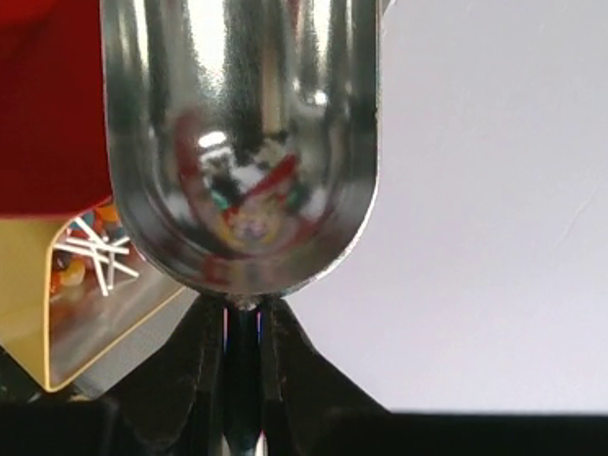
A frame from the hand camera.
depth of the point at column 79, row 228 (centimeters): 26.2
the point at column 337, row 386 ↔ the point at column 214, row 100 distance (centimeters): 6.6
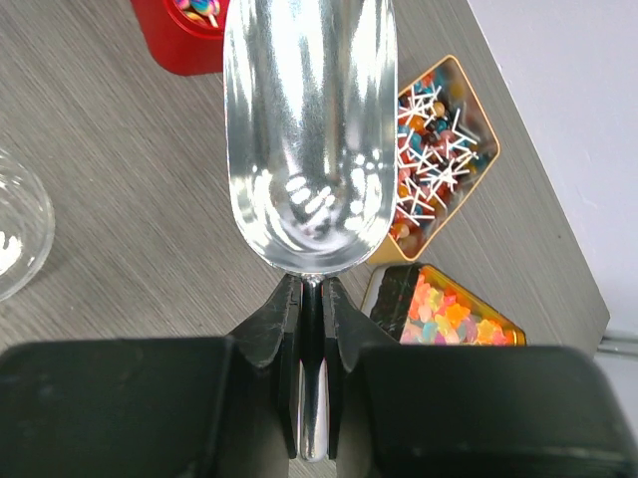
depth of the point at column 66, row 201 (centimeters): 23.3
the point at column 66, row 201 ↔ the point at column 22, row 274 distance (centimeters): 4.7
